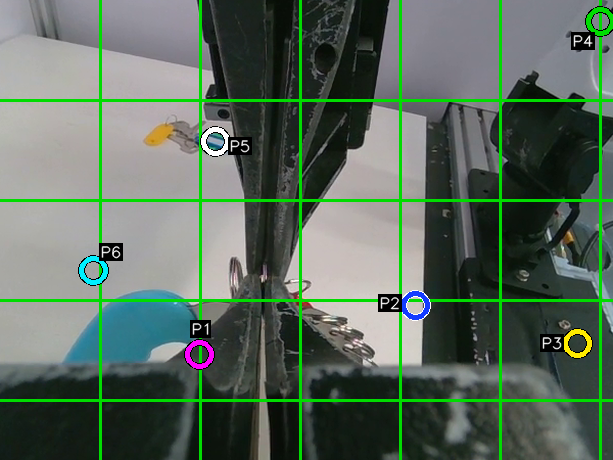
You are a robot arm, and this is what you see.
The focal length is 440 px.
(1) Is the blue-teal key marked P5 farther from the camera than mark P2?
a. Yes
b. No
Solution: a
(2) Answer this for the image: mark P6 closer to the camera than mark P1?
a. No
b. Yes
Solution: a
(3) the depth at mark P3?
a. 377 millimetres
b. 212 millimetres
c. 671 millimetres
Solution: a
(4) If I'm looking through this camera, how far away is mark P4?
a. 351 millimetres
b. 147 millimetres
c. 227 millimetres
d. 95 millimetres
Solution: a
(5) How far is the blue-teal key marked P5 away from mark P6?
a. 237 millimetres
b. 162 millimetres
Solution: a
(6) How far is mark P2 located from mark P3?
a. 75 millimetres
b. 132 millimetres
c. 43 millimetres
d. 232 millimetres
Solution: b
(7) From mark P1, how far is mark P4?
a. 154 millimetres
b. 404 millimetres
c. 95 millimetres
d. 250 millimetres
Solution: b
